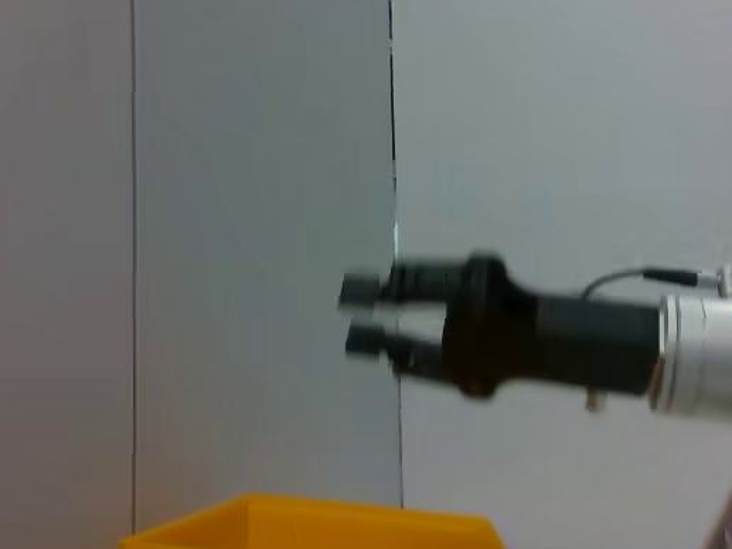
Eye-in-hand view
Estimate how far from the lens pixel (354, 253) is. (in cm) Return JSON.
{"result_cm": 86.7}
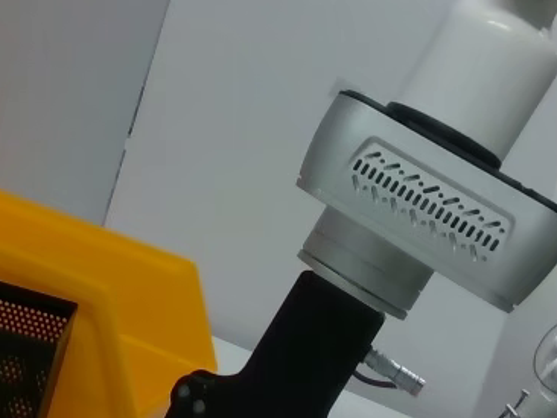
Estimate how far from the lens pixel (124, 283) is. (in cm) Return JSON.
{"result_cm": 58.2}
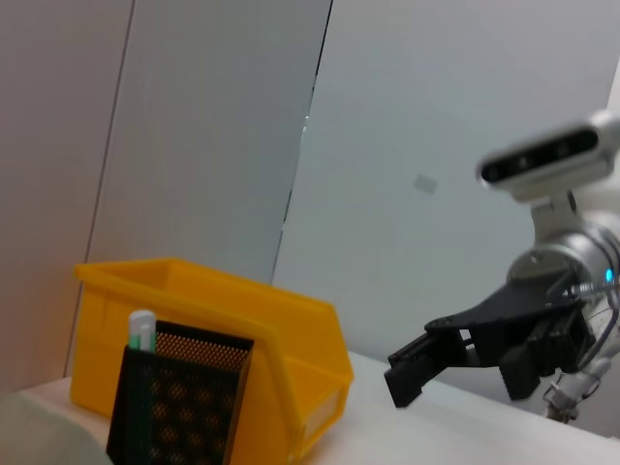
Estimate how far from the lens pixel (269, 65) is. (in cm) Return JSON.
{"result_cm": 77.1}
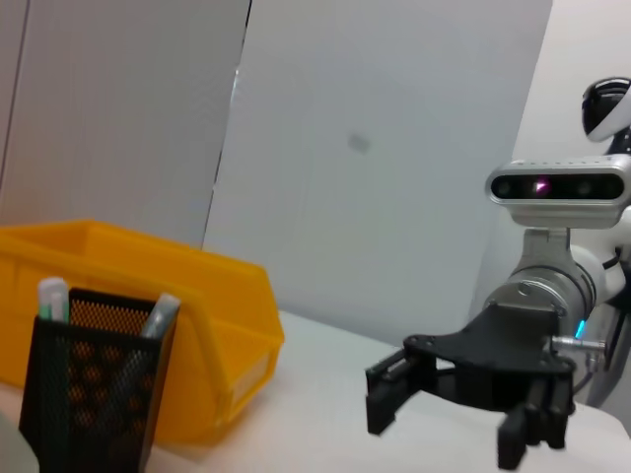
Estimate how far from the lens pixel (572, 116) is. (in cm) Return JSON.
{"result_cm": 236.2}
